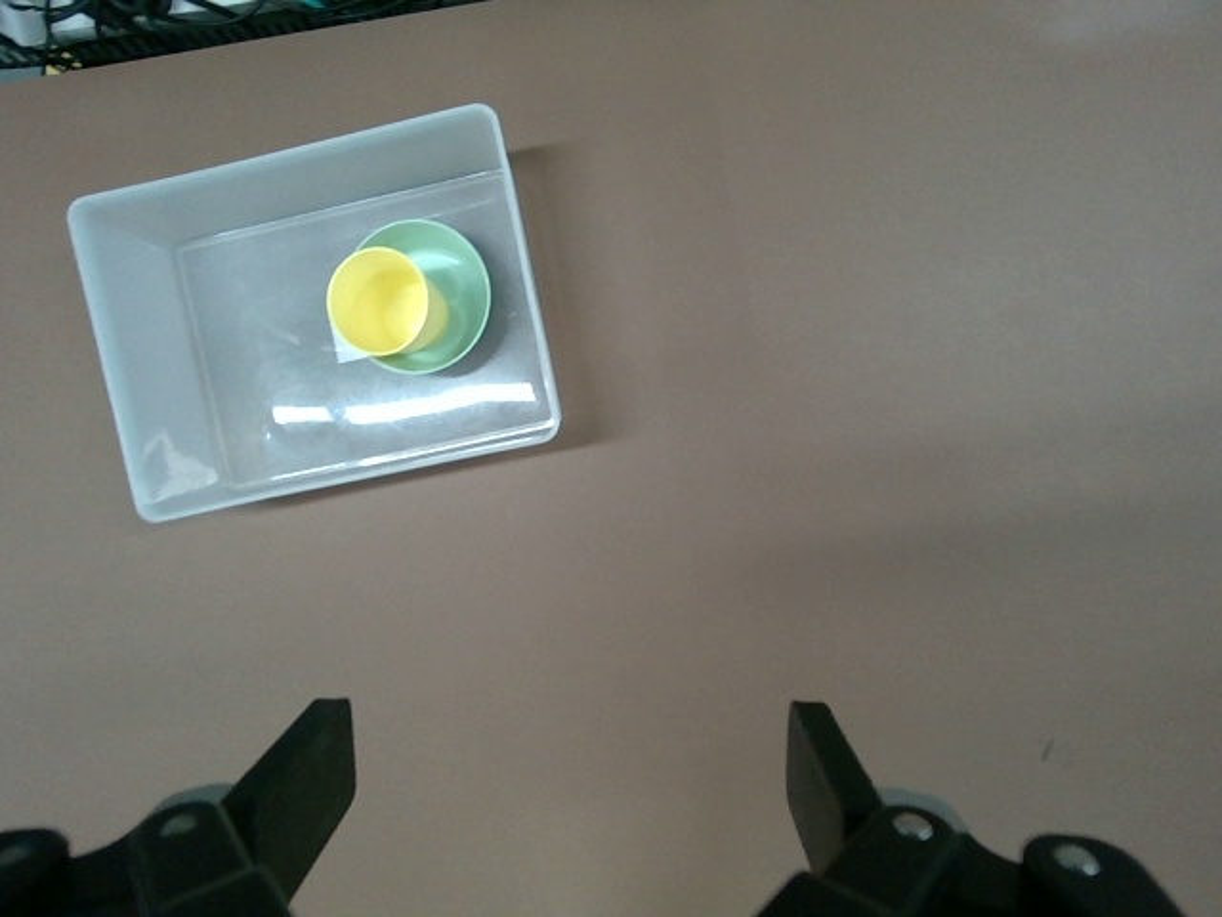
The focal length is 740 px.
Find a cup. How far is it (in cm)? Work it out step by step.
Pixel: (384, 306)
Endpoints: (344, 260), (420, 348)
Apparent span = √((420 − 344)² + (348 − 260)²) = 116 px
Real span ≈ 8.6 cm
Distance = focal length × real span / apparent span = 740 × 8.6 / 116 = 54.9 cm
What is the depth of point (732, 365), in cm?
61.3
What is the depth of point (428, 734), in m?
0.642
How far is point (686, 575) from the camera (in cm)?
62.4
